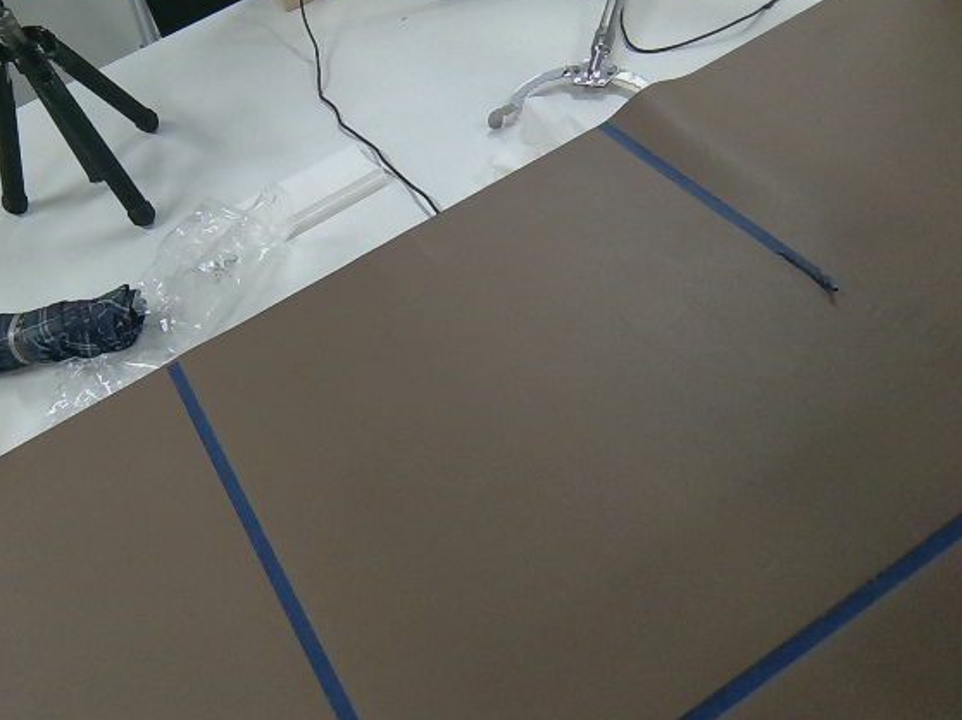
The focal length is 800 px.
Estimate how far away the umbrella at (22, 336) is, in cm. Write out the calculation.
True span: about 4.7 cm
Edge pixels: (17, 314), (29, 364)
Span in the image = sqrt((29 - 17)^2 + (364 - 314)^2) = 51 px
Depth = focal length * true span / span in the image = 800 * 4.7 / 51 = 73.7 cm
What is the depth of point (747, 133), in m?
0.658
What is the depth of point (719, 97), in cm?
69.1
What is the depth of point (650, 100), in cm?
70.0
